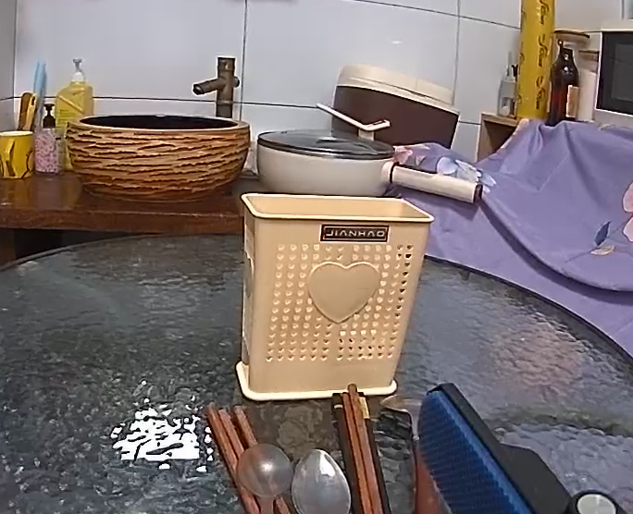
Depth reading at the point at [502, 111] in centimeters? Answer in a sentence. From the viewpoint of this photo, the point at [502, 111] is 154.7 cm away.
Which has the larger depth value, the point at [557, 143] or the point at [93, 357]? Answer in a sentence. Seen from the camera, of the point at [557, 143] and the point at [93, 357] the further one is the point at [557, 143].
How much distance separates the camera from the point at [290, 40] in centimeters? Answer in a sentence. From where the picture was taken, the point at [290, 40] is about 139.2 cm away.
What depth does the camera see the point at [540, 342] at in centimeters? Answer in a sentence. The range from the camera to the point at [540, 342] is 61.4 cm.
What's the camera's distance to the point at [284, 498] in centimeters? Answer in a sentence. In this image, the depth of the point at [284, 498] is roughly 33.6 cm.
